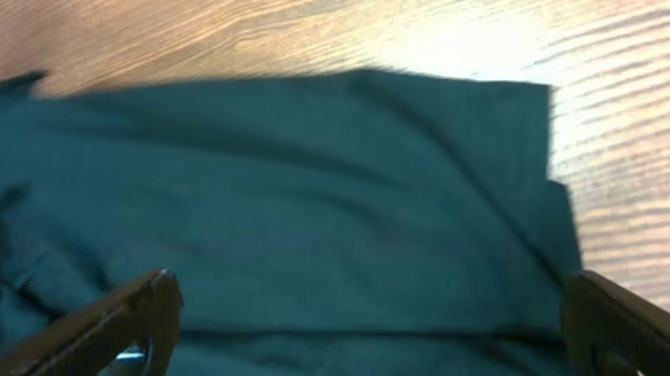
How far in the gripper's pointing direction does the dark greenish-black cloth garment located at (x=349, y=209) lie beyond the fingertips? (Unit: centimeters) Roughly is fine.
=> Approximately 21 centimeters.
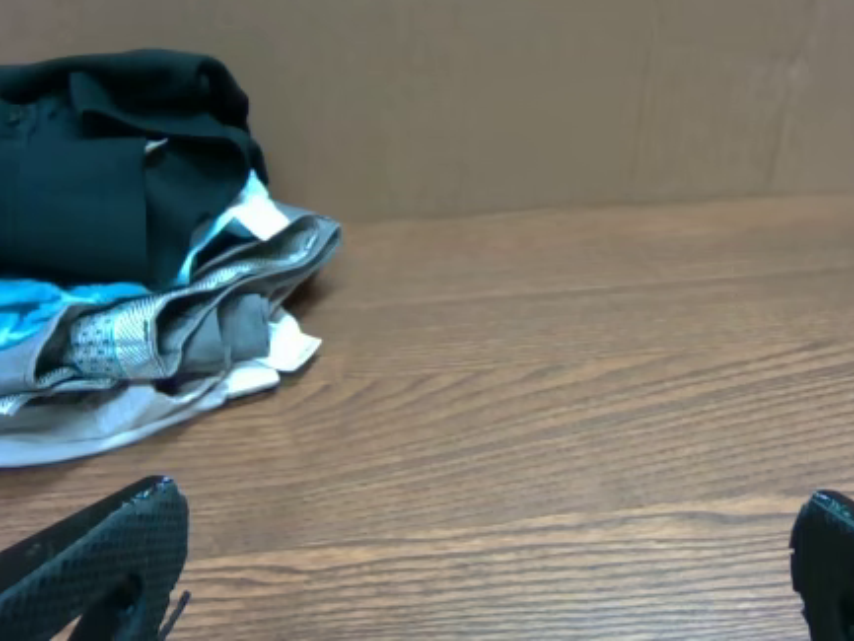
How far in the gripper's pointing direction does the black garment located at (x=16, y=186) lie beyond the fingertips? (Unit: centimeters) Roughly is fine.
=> Approximately 22 centimeters.
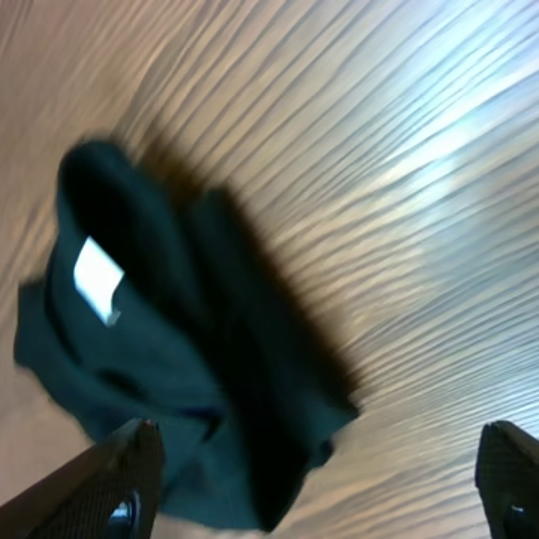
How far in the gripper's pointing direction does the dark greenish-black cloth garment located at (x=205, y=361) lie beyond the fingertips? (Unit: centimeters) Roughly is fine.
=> Approximately 13 centimeters.
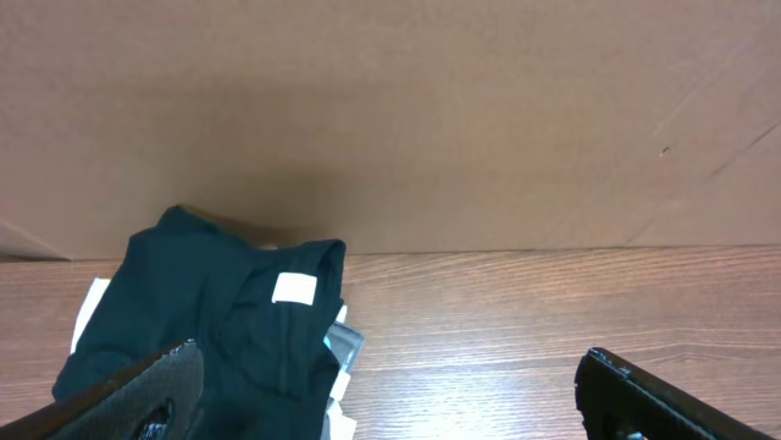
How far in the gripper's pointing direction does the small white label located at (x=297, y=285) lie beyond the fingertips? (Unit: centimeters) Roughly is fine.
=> Approximately 22 centimeters.
